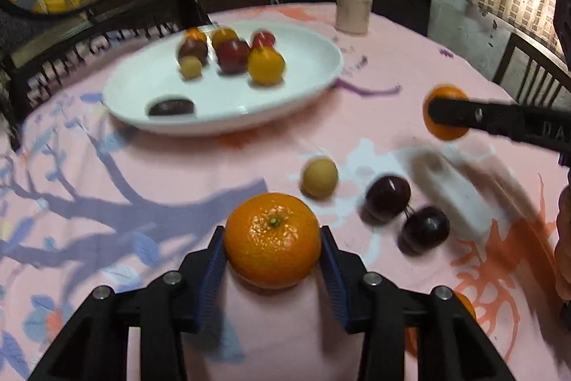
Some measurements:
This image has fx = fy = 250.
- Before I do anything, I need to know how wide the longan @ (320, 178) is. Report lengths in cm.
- Roughly 2.4 centimeters.
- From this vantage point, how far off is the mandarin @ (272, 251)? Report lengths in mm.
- Roughly 94 millimeters.
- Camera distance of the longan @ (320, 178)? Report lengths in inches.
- Roughly 5.7 inches.
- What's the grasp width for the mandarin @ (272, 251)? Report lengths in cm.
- Roughly 4.2 centimeters.
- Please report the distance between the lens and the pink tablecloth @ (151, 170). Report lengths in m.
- Roughly 0.173 meters.
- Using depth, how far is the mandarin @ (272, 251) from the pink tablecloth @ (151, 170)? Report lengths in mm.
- Roughly 125 millimeters.
